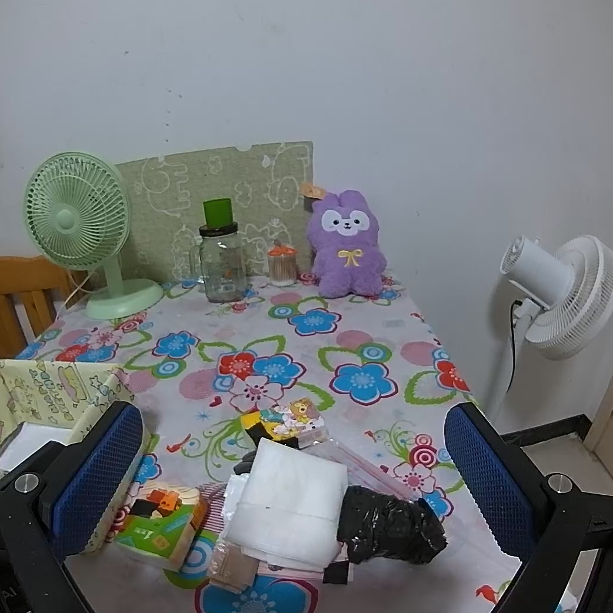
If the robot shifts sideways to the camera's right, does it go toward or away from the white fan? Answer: Toward.
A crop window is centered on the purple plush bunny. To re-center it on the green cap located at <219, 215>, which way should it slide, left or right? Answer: Left.
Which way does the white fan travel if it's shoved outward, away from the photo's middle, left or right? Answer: Right.
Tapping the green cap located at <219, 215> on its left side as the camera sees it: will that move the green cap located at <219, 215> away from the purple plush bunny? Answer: No.
